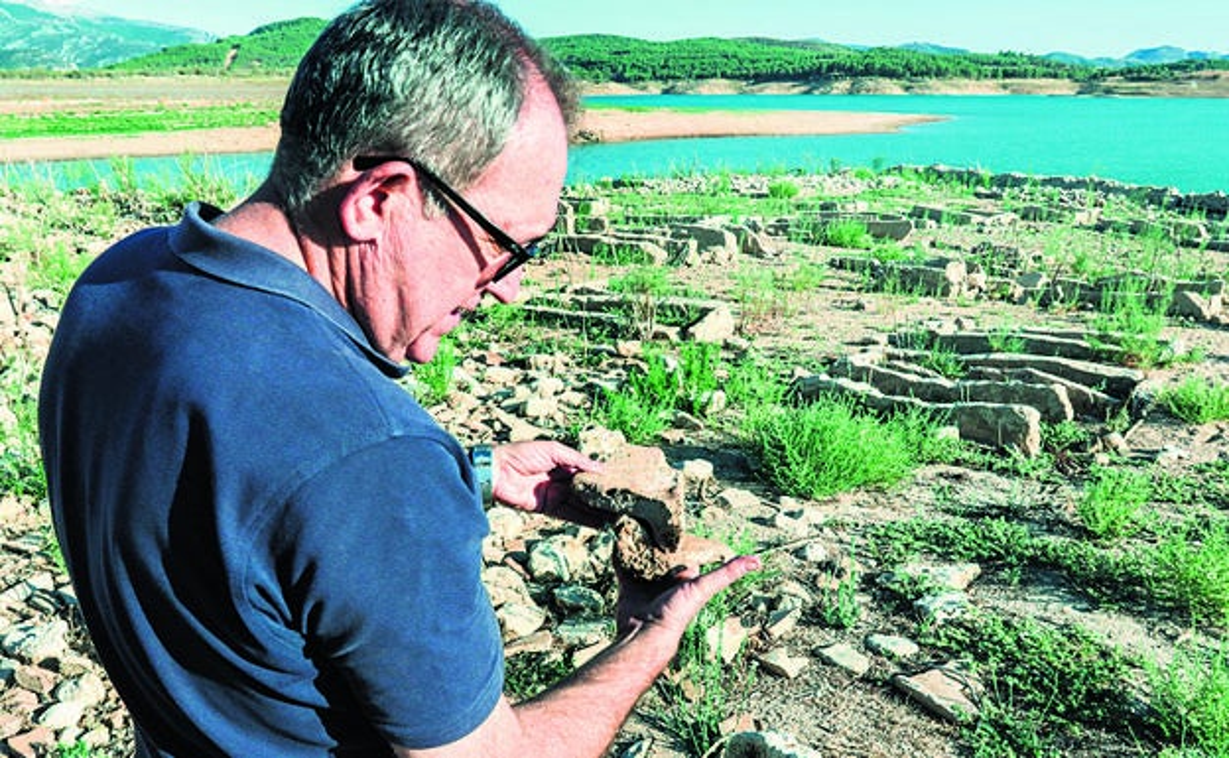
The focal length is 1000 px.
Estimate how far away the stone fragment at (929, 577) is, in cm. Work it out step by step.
Edge pixels: (879, 577), (977, 577)
Actual size ≈ 36.4 cm
Apparent size = 977 - 879 = 98 px
Distance = focal length · actual size / apparent size = 1000 · 36.4 / 98 = 371.4 cm
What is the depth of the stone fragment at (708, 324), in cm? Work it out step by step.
Edge pixels: (685, 330), (735, 330)
Actual size ≈ 34.2 cm
Apparent size = 735 - 685 = 50 px
Distance = focal length · actual size / apparent size = 1000 · 34.2 / 50 = 684.0 cm
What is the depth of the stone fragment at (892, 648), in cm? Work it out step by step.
Edge pixels: (865, 639), (918, 654)
Actual size ≈ 18.0 cm
Apparent size = √((918 - 865)² + (654 - 639)²) = 55 px
Distance = focal length · actual size / apparent size = 1000 · 18.0 / 55 = 327.3 cm
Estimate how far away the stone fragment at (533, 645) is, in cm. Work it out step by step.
Edge pixels: (504, 649), (555, 638)
Actual size ≈ 17.1 cm
Apparent size = √((555 - 504)² + (649 - 638)²) = 52 px
Distance = focal length · actual size / apparent size = 1000 · 17.1 / 52 = 328.8 cm
